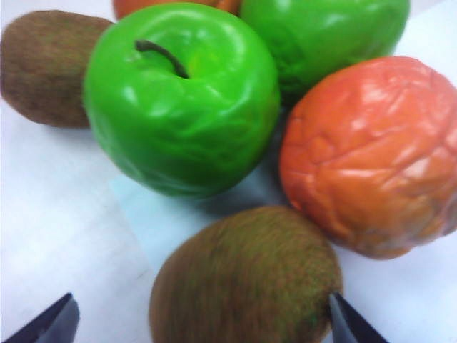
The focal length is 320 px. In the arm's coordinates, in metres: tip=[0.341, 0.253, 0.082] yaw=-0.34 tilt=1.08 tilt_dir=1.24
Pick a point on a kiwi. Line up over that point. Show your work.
Kiwi: at (254, 279)
Going straight down, the gripper lands at: (203, 298)
Error right in the picture ≈ 0.015 m
Error up in the picture ≈ 0.006 m
Picture right, in the arm's axes = (cos(yaw), sin(yaw)) = (cos(-0.34), sin(-0.34)) = (0.943, -0.333)
Picture up, in the arm's axes = (-sin(yaw), cos(yaw)) = (0.333, 0.943)
Move = error right × picture right + error up × picture up = 0.015 × (0.943, -0.333) + 0.006 × (0.333, 0.943) = (0.016, 0.001) m
Target = tip + move = (0.341, 0.253) + (0.016, 0.001) = (0.357, 0.254) m
Length of the move = √(0.016² + 0.001²) = 0.016 m
Lined up before the move (within 0.02 m)? 0.016 < 0.02, so yes
